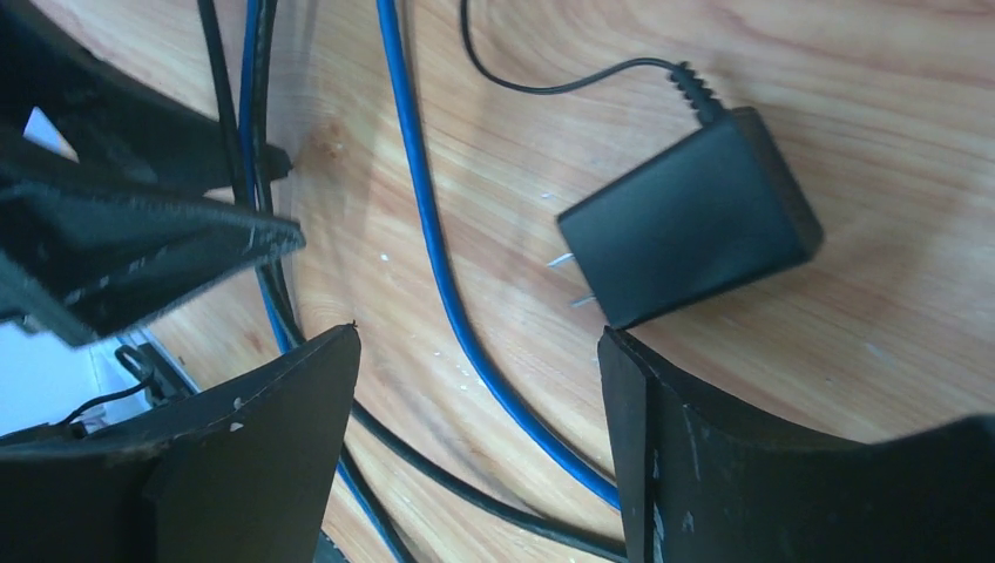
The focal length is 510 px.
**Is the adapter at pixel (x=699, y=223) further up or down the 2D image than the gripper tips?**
up

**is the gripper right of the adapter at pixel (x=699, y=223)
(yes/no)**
no

